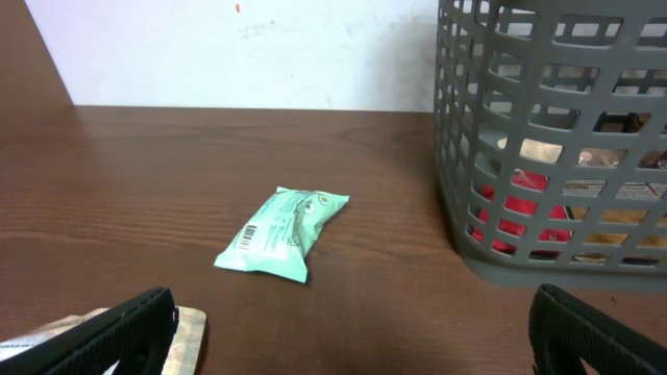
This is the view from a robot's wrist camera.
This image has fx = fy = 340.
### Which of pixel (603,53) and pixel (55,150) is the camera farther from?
Pixel (55,150)

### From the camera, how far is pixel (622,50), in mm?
156 mm

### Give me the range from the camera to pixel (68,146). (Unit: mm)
515 mm

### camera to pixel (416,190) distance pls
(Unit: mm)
416 mm

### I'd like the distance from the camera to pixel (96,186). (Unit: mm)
427 mm

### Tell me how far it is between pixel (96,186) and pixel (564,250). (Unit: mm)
509 mm

